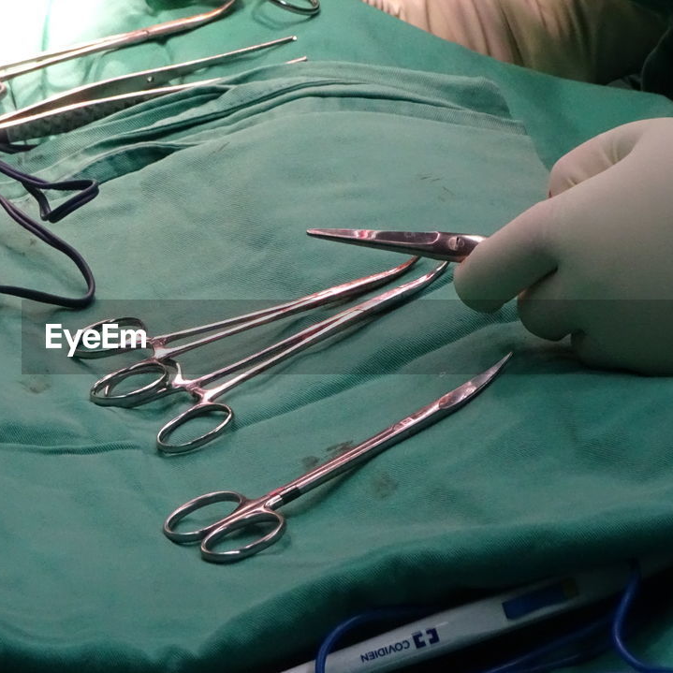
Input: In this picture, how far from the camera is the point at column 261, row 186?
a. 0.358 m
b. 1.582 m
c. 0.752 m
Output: c
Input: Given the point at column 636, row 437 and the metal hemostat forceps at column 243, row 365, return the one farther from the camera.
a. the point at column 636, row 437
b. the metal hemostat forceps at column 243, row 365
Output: b
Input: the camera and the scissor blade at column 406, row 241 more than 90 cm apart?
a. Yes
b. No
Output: b
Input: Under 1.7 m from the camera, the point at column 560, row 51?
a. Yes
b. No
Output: a
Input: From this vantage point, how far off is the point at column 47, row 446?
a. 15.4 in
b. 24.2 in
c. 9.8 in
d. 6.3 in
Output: b
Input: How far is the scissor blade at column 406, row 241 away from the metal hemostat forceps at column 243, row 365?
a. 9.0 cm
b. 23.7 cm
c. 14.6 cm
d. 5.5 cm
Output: a
